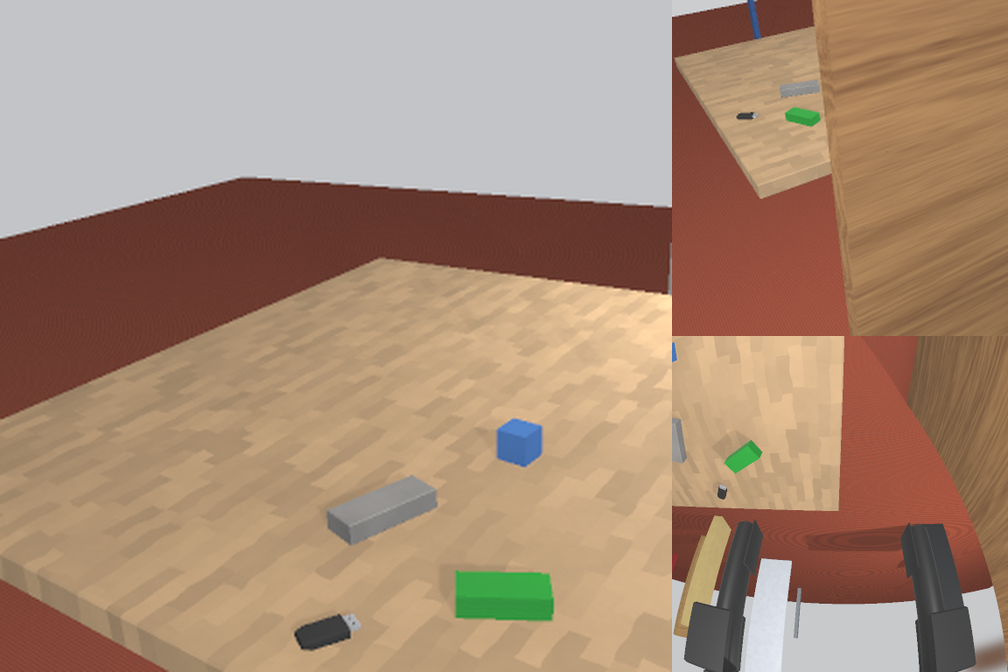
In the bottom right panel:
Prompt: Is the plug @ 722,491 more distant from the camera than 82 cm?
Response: no

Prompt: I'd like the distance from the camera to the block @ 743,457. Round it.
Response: 30 cm

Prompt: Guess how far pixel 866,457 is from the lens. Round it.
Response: 119 cm

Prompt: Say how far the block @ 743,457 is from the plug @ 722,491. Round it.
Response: 13 cm

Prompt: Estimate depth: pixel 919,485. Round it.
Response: 137 cm

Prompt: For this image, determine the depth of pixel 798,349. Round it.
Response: 20 cm

